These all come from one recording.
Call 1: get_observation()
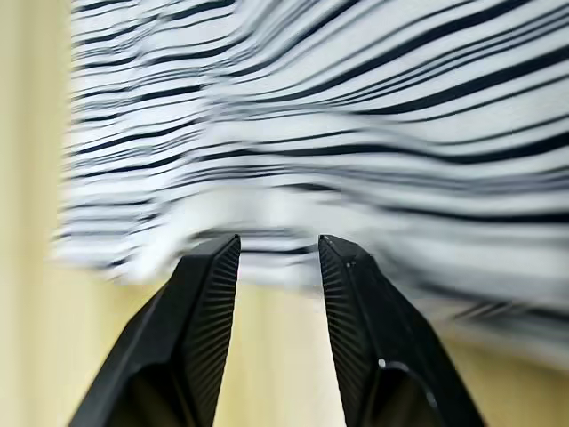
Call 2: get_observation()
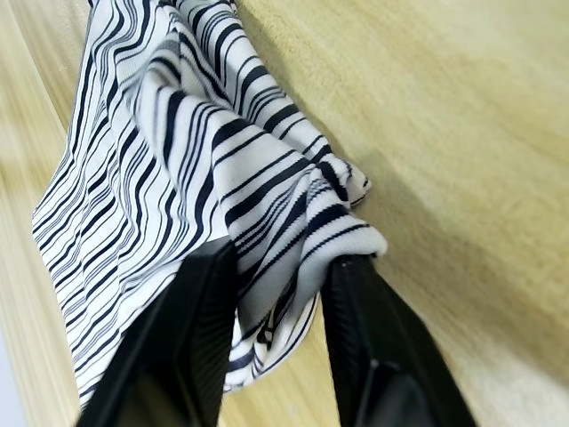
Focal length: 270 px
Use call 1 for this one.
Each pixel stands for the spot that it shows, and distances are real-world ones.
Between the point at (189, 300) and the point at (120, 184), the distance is 6.7 in.
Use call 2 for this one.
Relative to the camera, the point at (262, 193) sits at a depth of 3.7 in.
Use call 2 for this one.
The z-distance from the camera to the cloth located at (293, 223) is 3.3 in.
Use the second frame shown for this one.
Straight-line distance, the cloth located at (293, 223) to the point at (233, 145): 1.5 in.
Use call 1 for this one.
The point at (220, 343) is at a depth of 2.9 in.
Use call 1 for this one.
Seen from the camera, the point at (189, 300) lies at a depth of 2.4 in.
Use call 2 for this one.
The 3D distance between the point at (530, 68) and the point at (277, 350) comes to 4.8 in.
